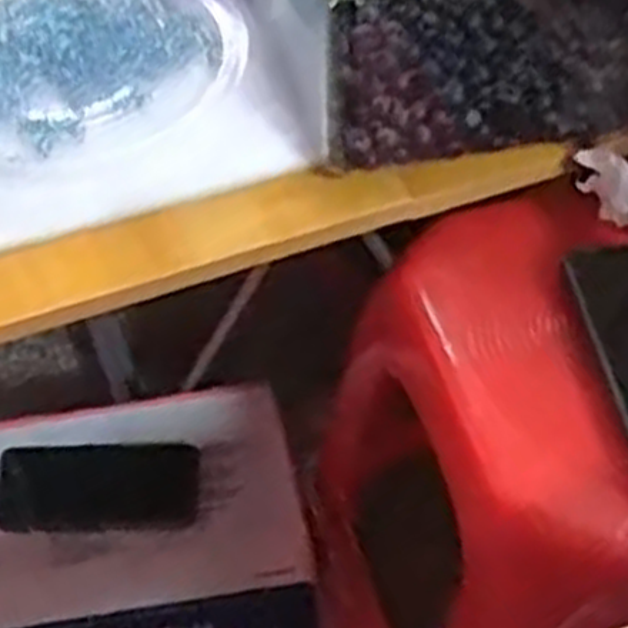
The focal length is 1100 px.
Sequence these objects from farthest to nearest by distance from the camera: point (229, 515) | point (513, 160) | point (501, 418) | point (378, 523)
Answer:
point (378, 523) > point (229, 515) > point (513, 160) > point (501, 418)

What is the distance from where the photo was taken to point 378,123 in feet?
2.146

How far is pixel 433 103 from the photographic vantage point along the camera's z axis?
665mm

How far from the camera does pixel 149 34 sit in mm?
753

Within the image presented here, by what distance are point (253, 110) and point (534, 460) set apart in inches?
10.61

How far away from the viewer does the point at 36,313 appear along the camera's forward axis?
24.21 inches

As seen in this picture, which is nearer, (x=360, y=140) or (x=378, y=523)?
(x=360, y=140)

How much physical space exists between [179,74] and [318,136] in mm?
121

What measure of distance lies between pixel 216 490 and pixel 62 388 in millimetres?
384

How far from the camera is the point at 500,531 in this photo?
0.583 m

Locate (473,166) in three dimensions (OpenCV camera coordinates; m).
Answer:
(0.094, -0.088, 0.673)

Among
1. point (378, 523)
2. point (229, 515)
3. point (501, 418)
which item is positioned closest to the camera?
point (501, 418)

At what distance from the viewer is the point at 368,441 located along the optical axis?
95.1 cm

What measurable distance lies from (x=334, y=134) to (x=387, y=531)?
0.445 m

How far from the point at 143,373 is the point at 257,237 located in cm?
57.4

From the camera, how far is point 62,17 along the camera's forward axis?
749 mm

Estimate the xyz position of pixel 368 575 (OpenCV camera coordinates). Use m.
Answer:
(0.049, 0.236, 0.988)

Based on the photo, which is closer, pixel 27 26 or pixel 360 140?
pixel 360 140

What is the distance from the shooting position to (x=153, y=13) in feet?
2.518

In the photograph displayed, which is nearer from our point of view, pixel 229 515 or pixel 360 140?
pixel 360 140

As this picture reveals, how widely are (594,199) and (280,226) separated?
7.93 inches

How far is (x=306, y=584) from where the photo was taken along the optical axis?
0.828m

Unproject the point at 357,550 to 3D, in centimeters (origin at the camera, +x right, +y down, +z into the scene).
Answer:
(3.8, 21.2, 98.5)
